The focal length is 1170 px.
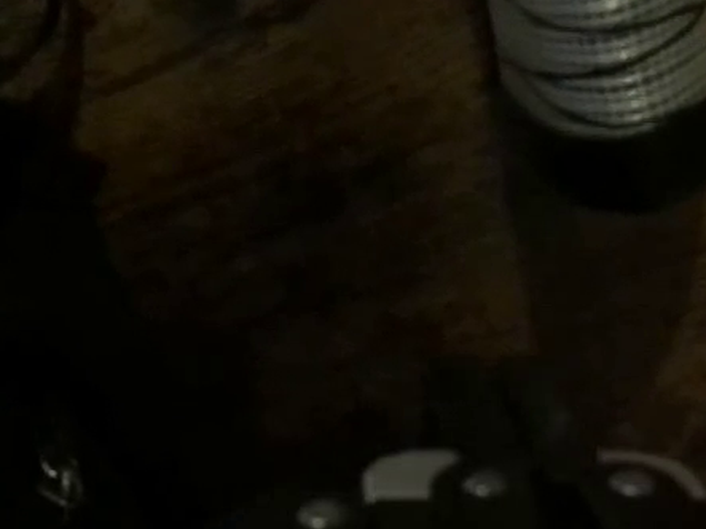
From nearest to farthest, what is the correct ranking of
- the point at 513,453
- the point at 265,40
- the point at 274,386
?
the point at 513,453
the point at 265,40
the point at 274,386

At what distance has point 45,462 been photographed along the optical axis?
0.809 feet

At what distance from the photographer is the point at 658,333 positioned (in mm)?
365

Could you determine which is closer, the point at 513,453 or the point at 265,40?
the point at 513,453

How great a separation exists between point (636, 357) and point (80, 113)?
19.1 centimetres

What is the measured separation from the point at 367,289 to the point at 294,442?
0.207ft

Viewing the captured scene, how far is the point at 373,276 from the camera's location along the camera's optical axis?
373 mm

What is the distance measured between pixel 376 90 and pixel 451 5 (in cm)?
3.2

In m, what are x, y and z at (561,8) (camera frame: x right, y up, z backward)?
(0.041, 0.050, -0.236)

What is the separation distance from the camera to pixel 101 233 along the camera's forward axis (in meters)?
0.380

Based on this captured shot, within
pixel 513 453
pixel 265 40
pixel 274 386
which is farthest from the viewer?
pixel 274 386

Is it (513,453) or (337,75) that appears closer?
(513,453)

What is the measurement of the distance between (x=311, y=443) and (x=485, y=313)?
0.251 ft

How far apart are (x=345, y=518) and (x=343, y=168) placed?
25.0 cm

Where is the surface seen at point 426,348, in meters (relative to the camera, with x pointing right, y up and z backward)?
(0.023, -0.027, -0.379)

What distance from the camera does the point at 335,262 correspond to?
37.4cm

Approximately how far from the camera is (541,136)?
258mm

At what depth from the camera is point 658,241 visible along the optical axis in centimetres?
35.6

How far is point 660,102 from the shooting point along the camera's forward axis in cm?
23.6

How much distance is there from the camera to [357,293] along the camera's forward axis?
37.6 centimetres

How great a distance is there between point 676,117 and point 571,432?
4.40 inches

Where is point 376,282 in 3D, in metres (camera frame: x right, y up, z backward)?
(0.007, -0.006, -0.373)
